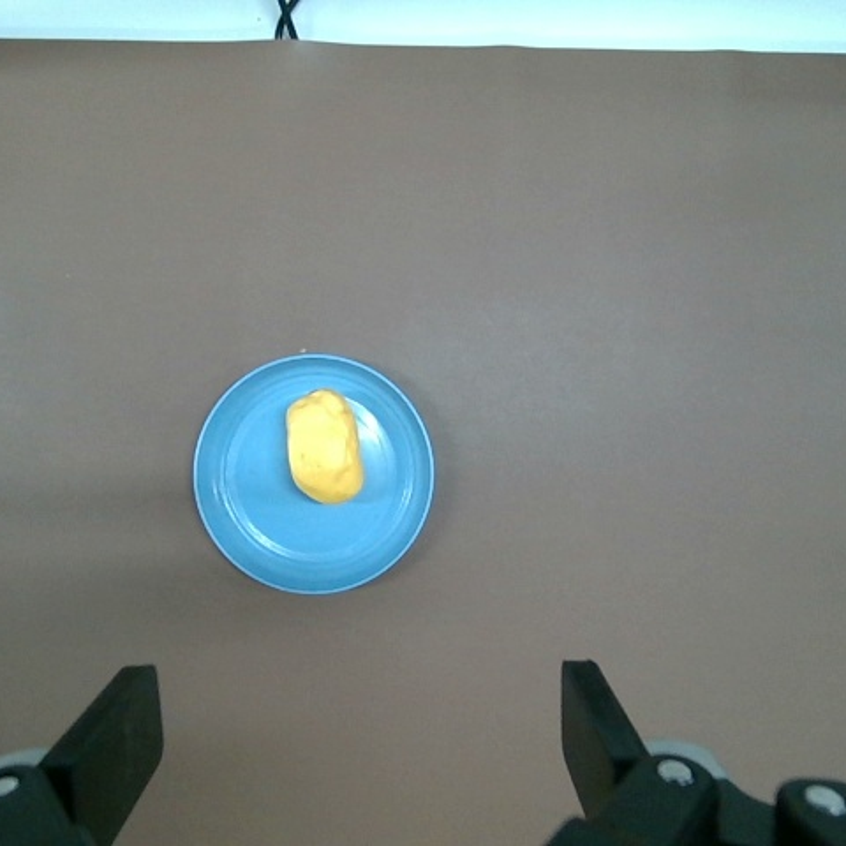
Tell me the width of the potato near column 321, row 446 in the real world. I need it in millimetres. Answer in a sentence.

The width of the potato near column 321, row 446 is 55 millimetres.

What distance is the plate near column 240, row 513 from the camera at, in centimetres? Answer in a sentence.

The distance from the camera to the plate near column 240, row 513 is 57.0 centimetres.

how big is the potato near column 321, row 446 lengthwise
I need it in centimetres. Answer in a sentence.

In real life, the potato near column 321, row 446 is about 8.9 centimetres long.

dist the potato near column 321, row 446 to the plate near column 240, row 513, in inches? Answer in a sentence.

The actual distance between the potato near column 321, row 446 and the plate near column 240, row 513 is close to 3.9 inches.

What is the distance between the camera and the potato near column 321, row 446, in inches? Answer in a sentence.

Along the camera's viewing axis, the potato near column 321, row 446 is 21.1 inches out.

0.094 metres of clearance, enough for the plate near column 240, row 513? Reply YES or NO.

NO

